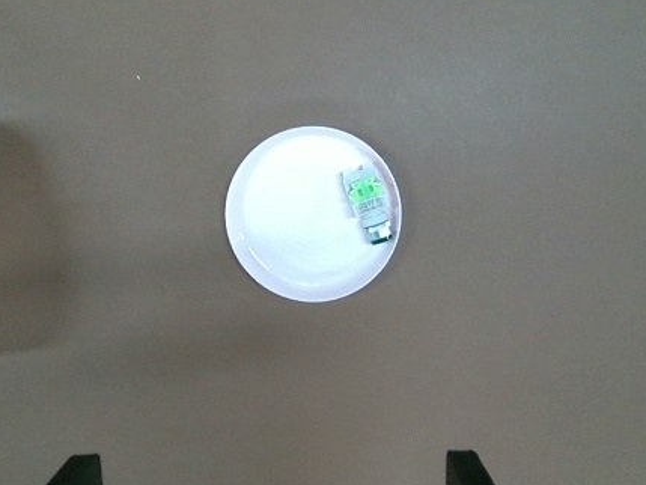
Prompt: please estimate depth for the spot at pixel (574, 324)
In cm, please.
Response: 63 cm

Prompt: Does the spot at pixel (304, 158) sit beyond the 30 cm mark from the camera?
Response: yes

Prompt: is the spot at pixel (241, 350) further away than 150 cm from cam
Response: no

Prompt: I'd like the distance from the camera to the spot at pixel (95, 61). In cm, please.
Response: 61 cm

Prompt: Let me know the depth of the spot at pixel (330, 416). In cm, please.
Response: 66 cm

